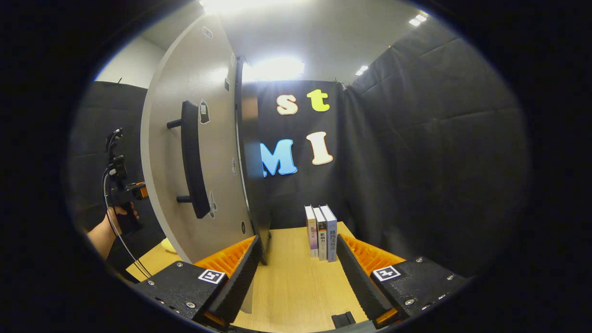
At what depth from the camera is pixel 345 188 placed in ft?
3.521

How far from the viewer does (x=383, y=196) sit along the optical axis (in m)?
0.789

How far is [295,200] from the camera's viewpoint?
1.046 meters

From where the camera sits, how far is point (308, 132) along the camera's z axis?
1.159 meters

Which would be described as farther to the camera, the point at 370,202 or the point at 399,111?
the point at 370,202

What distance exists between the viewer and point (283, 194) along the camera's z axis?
41.42 inches

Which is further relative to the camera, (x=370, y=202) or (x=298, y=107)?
(x=298, y=107)

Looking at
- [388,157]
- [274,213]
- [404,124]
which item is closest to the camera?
[404,124]

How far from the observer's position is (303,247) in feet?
1.921

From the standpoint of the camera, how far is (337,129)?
117.1cm

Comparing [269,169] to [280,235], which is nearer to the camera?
[280,235]

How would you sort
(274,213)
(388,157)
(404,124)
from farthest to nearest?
(274,213) → (388,157) → (404,124)

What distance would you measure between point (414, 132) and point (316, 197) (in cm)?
78.0

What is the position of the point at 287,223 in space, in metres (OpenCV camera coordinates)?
(-0.058, 0.453, 1.014)

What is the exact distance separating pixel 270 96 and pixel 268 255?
1320 millimetres

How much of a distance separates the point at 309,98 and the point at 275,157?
26.72 inches

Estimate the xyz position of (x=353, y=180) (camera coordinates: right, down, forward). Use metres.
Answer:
(0.400, 0.111, 1.012)

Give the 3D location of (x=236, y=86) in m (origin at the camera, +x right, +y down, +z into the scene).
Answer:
(-0.197, -0.303, 0.422)

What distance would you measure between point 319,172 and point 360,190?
1.061 feet

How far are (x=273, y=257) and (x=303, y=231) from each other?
26.3cm

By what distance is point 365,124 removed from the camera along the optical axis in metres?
0.966

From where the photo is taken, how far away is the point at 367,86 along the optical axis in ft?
2.847

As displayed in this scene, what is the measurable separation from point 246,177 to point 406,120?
2.523 feet
